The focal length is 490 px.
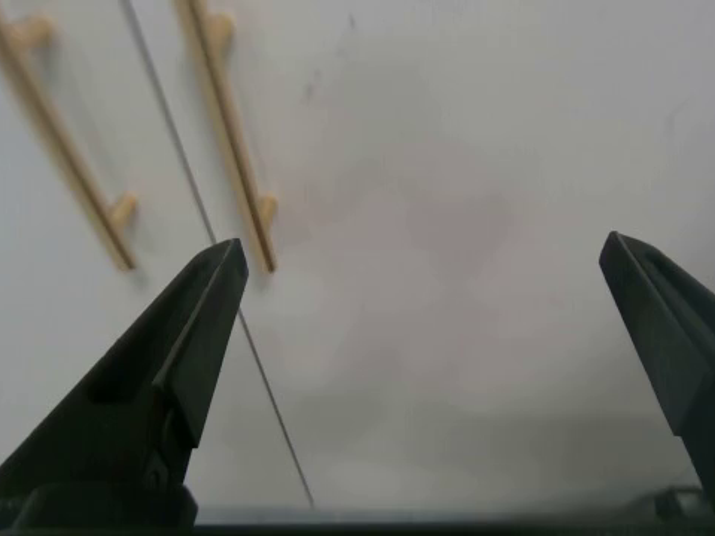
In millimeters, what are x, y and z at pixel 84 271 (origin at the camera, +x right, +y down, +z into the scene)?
(-164, 2, 304)

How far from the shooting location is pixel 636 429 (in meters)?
0.409

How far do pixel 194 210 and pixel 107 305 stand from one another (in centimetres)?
11.4

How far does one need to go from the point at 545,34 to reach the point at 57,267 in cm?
29.4

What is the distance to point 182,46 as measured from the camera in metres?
0.199

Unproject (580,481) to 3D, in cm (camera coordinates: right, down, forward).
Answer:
(23.7, 22.7, 49.5)

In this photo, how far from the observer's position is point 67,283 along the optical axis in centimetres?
31.2

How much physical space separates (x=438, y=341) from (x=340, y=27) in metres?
0.212

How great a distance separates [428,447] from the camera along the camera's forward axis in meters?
0.451

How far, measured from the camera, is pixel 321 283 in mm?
296

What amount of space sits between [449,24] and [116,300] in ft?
0.852

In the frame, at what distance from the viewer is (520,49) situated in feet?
0.621

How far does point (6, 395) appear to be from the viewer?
0.417 metres

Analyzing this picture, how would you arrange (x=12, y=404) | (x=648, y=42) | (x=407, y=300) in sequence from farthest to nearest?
1. (x=12, y=404)
2. (x=407, y=300)
3. (x=648, y=42)

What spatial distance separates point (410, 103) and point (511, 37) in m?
0.048

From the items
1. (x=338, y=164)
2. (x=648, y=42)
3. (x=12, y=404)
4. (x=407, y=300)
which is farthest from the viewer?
(x=12, y=404)

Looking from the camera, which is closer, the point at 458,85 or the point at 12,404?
the point at 458,85

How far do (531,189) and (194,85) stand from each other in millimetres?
162

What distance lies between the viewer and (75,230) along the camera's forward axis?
28.0cm

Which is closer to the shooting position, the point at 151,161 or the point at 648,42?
the point at 648,42

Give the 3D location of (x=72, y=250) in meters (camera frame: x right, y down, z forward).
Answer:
(-0.164, -0.010, 0.292)

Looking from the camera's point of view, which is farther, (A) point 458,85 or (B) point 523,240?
(B) point 523,240

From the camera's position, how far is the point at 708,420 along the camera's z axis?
0.283 feet
